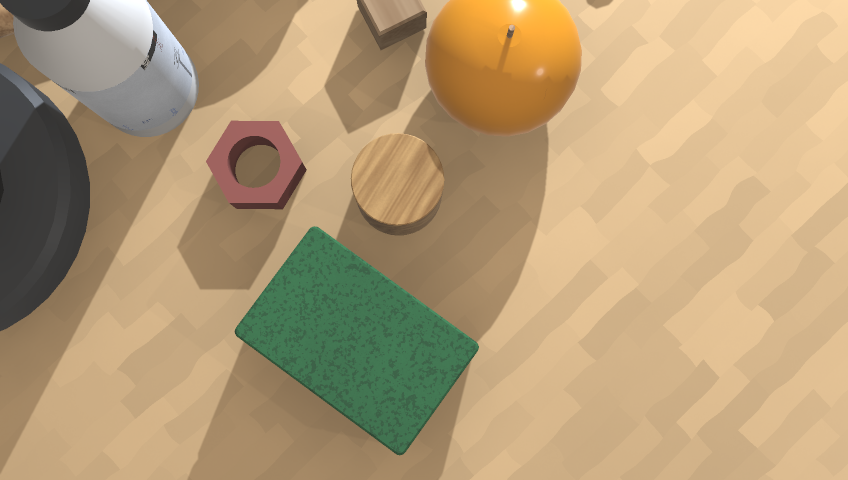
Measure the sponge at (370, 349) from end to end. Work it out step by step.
Actual span ≈ 9.1 cm
Edges: (273, 278), (440, 401)
Span in pixels = √((440 - 273)² + (401 - 278)²) = 207 px
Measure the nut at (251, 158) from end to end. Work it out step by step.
Actual span ≈ 4.7 cm
Edges: (230, 121), (280, 208)
Span in pixels = √((280 - 230)² + (208 - 121)²) = 100 px
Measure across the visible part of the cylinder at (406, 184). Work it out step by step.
Actual span ≈ 4.1 cm
Edges: (351, 184), (443, 184)
Span in pixels = 443 - 351 = 92 px
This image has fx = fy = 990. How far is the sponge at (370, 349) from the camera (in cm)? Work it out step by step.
Distance = focal length · actual span / span in pixels = 990 · 9.1 / 207 = 43.5 cm
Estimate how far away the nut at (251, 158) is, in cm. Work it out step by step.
Distance = focal length · actual span / span in pixels = 990 · 4.7 / 100 = 46.5 cm
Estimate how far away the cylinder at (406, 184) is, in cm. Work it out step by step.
Distance = focal length · actual span / span in pixels = 990 · 4.1 / 92 = 44.1 cm
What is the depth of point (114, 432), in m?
0.461
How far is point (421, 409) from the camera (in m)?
0.429
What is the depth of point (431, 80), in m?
0.441
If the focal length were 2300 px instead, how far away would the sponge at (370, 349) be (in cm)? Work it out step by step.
Distance = focal length · actual span / span in pixels = 2300 · 9.1 / 207 = 101.1 cm
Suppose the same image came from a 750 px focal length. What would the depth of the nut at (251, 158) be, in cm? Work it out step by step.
Distance = focal length · actual span / span in pixels = 750 · 4.7 / 100 = 35.2 cm
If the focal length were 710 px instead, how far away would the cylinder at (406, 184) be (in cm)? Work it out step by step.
Distance = focal length · actual span / span in pixels = 710 · 4.1 / 92 = 31.6 cm
